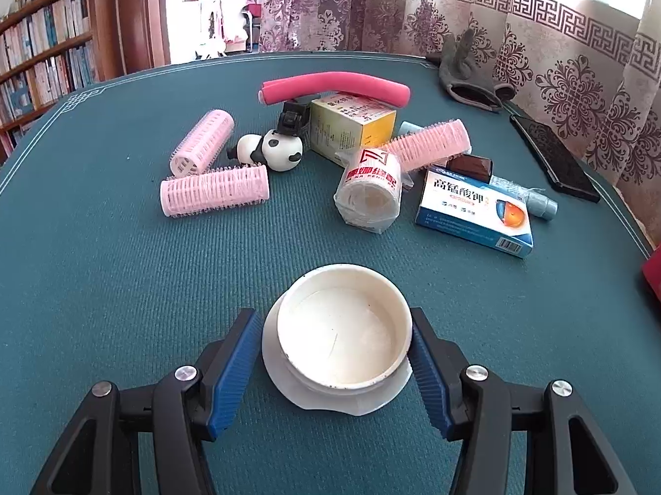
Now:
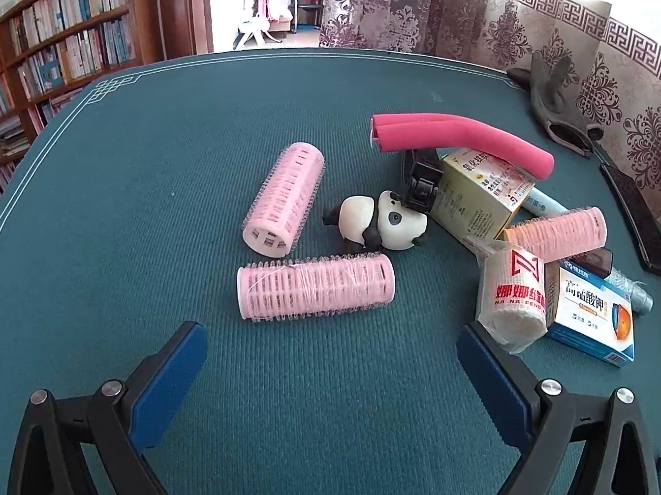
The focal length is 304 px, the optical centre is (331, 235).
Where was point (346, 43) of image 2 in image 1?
[280, 50]
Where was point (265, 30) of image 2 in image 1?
[221, 51]
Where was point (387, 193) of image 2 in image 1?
[271, 131]
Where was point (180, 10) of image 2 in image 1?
[139, 35]
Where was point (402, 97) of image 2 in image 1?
hidden
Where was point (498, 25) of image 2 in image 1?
[416, 17]
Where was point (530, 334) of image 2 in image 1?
[383, 206]
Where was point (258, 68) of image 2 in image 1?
[202, 74]
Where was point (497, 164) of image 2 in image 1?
[361, 101]
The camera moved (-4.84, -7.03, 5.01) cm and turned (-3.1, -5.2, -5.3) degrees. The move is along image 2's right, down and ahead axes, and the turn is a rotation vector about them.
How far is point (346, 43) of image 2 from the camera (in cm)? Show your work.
In image 1: (280, 50)
Lens distortion: too large to triangulate
Estimated depth ≈ 44.9 cm
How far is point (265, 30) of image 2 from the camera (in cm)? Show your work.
In image 1: (221, 51)
Lens distortion: too large to triangulate
Estimated depth ≈ 285.6 cm
